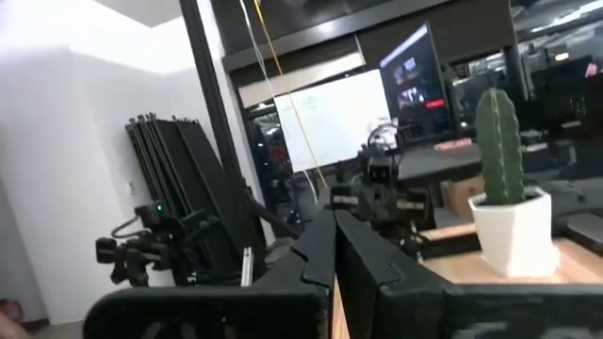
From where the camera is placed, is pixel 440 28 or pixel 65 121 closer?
pixel 65 121

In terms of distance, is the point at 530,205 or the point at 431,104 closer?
the point at 530,205

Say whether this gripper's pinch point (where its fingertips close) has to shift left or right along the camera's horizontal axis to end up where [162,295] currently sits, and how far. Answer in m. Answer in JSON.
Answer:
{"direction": "left", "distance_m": 0.027}

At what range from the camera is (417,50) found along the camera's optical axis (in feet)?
3.849

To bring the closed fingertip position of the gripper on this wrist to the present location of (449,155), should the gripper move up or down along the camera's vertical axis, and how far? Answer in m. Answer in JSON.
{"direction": "up", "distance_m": 0.075}

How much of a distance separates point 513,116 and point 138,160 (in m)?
3.259

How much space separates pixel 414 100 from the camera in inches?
51.73

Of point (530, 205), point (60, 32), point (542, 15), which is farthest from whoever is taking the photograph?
point (542, 15)

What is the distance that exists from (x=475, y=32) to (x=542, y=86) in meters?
1.550

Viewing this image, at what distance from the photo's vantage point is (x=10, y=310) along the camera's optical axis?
3.047m

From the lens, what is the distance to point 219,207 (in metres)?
3.246

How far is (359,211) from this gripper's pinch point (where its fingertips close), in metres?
0.507

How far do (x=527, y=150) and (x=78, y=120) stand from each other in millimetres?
3683

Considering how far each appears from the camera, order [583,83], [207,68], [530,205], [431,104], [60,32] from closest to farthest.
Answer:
[530,205] → [207,68] → [431,104] → [583,83] → [60,32]

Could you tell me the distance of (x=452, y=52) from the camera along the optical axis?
3.336 m

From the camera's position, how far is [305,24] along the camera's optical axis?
3.597 m

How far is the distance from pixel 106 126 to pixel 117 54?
0.828 metres

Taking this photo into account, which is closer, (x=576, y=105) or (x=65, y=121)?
(x=576, y=105)

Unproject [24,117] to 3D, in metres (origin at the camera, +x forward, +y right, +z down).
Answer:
(2.814, -2.652, -0.485)

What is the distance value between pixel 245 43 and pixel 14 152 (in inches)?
102.99

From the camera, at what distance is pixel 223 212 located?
3296 millimetres

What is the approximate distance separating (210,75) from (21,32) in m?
3.201

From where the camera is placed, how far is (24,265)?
3.045 meters

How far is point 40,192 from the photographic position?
9.469ft

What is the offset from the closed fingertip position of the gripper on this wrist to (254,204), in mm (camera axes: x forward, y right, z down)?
(692, -148, 75)

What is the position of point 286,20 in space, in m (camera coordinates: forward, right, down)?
(3.631, -0.243, -1.786)

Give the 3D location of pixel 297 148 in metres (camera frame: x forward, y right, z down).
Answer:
(3.500, -0.113, -0.239)
